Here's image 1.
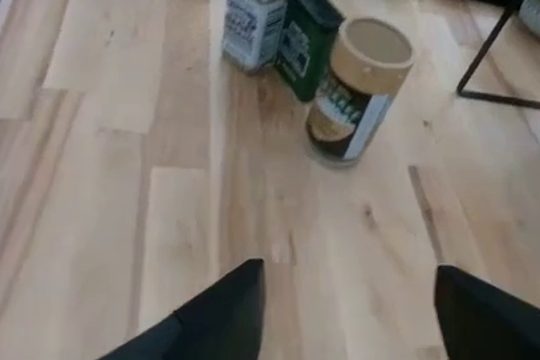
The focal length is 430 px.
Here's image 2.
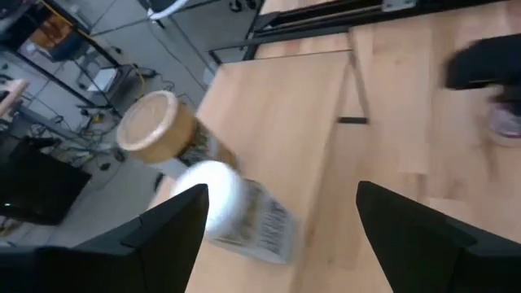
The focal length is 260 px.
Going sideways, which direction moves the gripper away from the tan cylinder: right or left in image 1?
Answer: Left.
